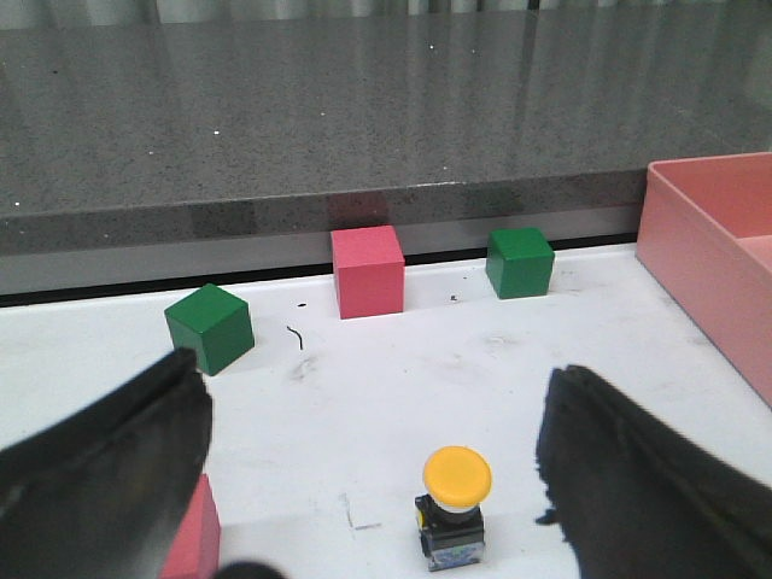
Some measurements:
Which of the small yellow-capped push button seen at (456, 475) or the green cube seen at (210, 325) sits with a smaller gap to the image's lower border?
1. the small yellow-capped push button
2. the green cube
1

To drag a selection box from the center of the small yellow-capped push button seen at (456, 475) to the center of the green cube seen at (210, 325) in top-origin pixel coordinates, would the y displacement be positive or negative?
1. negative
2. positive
1

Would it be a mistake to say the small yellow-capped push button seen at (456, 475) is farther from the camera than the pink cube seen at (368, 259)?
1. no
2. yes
2

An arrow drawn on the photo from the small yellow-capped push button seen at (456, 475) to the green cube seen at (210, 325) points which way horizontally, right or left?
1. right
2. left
2

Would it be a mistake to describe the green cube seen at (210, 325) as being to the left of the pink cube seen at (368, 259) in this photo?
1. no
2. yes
1

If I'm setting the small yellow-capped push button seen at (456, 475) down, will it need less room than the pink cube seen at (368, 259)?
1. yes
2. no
1

